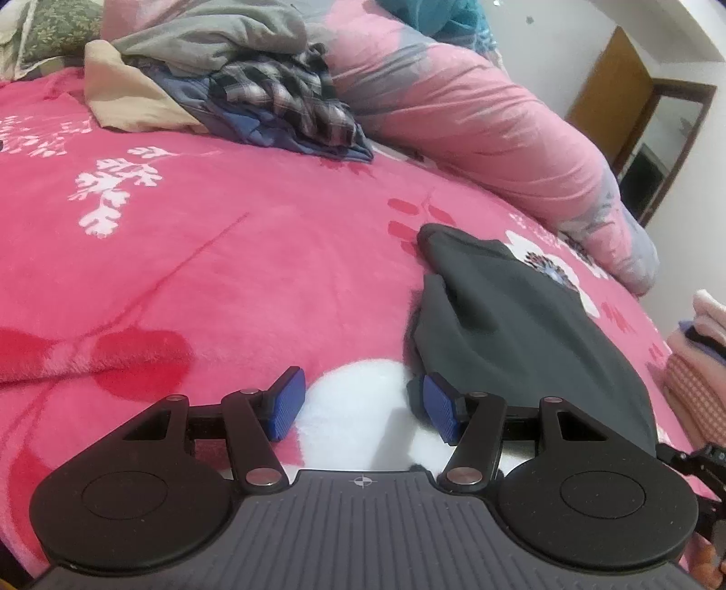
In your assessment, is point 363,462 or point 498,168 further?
point 498,168

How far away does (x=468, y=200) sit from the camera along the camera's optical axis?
60.6 centimetres

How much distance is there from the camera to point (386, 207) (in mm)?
403

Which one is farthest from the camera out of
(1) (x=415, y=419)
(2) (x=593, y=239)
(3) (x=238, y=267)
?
(2) (x=593, y=239)

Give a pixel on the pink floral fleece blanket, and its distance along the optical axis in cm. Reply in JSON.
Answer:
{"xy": [204, 282], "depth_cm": 17.3}

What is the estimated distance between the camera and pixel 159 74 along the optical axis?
30.5 cm

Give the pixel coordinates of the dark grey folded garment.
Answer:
(513,327)

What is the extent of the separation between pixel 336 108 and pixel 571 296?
1.285 ft

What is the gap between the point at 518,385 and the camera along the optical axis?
0.589 ft

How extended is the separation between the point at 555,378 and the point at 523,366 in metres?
0.047

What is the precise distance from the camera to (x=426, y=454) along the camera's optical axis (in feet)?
0.489

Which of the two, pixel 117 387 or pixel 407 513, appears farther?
pixel 117 387

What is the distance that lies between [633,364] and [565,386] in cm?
33.8

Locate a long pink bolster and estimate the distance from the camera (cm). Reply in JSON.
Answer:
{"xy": [477, 132], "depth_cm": 60.5}

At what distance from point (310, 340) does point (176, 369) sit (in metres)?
0.072

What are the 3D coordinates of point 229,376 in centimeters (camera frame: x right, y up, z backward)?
(-5.9, -3.3, -13.7)

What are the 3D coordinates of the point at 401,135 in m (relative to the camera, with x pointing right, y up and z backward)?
(0.076, 0.339, -0.646)

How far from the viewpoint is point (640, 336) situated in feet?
1.819

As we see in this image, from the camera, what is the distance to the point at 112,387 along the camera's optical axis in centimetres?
10.4

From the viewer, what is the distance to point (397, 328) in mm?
218
